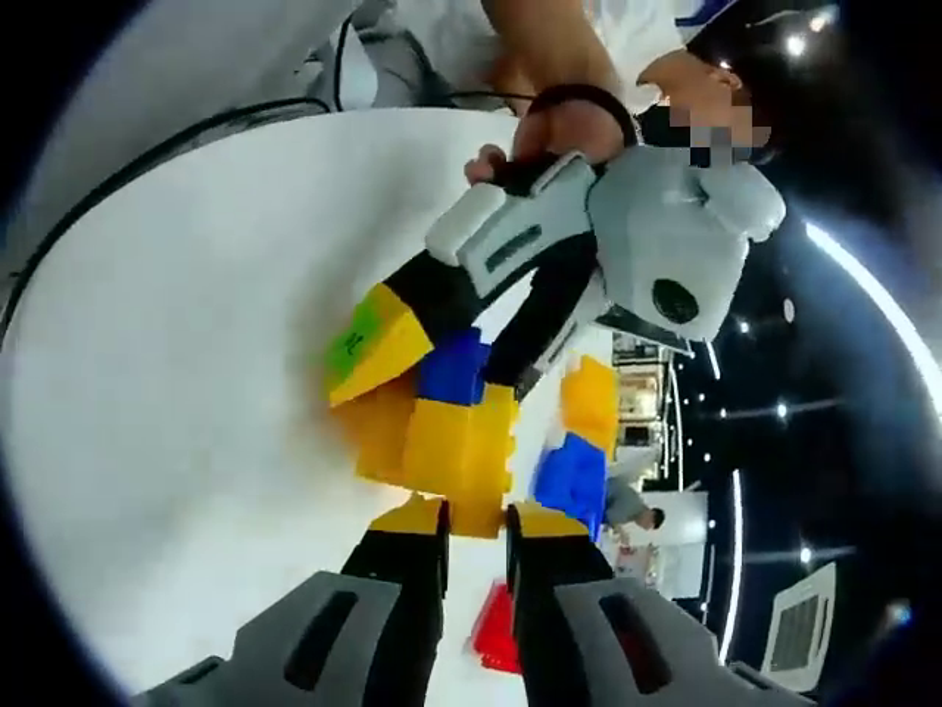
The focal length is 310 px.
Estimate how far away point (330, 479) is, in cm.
11.9
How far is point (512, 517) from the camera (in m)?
0.10
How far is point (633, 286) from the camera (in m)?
0.12
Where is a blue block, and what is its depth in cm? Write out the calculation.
Pixel: (449, 371)
Edges: (447, 402), (458, 334)
Size in the image = sqrt((458 - 447)^2 + (402 - 334)^2) = 69 px
Actual size ≈ 2.7 cm
Distance = focal length * actual size / size in the image = 310 * 2.7 / 69 = 12.1 cm
